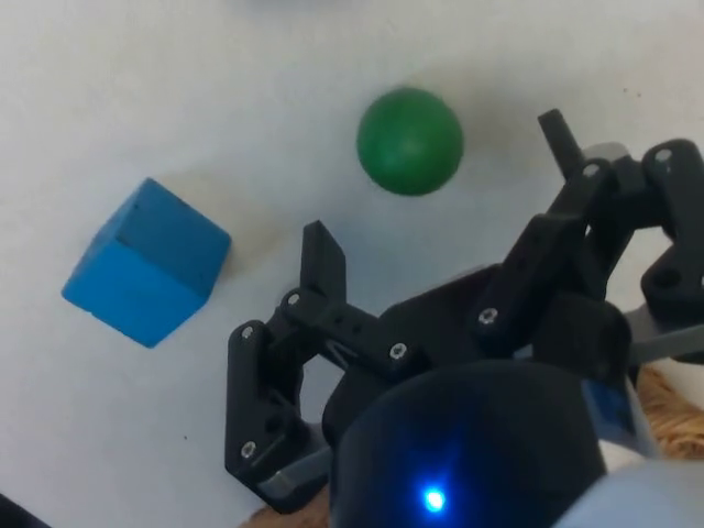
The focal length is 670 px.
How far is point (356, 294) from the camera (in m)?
0.36
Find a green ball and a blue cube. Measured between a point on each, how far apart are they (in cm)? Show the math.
Green ball: at (410, 141), depth: about 25.2 cm
Blue cube: at (147, 264), depth: about 29.1 cm
Offset in the image plane: about 12.0 cm
Depth offset = 29.1 - 25.2 = 3.9 cm
Straight-line distance = sqrt(offset in the image plane^2 + depth offset^2) = sqrt(12.0^2 + 3.9^2) = 12.6 cm
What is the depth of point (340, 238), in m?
0.34
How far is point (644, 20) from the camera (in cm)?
25.8
